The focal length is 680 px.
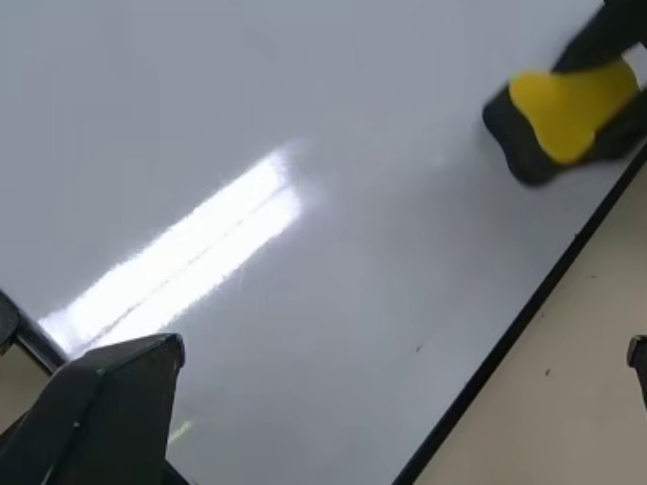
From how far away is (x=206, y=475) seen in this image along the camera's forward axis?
0.469ft

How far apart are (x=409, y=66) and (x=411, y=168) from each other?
0.04 metres

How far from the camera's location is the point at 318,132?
0.621 feet

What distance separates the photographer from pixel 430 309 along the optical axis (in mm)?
182

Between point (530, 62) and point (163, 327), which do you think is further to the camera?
point (530, 62)

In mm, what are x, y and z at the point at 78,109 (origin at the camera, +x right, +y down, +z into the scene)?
(-57, -31, 164)

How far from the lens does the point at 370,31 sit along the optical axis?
21.2cm

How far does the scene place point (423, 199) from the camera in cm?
19.5

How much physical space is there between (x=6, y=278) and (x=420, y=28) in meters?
0.14

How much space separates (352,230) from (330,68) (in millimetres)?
50

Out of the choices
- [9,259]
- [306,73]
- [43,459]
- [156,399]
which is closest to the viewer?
[43,459]

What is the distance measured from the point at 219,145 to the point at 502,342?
0.304ft

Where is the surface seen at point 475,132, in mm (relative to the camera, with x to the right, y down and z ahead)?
(47, -34, 213)

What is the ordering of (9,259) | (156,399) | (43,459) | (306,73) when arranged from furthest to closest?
(306,73) → (9,259) → (156,399) → (43,459)

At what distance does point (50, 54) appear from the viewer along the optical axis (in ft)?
0.55

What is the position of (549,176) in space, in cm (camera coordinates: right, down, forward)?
(7.1, -2.1, 21.5)

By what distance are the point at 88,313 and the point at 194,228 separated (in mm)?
32

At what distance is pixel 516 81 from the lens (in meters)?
0.22

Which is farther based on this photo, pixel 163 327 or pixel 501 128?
pixel 501 128

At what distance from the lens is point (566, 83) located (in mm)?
230

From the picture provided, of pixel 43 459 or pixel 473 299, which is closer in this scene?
pixel 43 459

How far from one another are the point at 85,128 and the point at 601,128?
16.0cm

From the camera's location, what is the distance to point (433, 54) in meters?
0.22
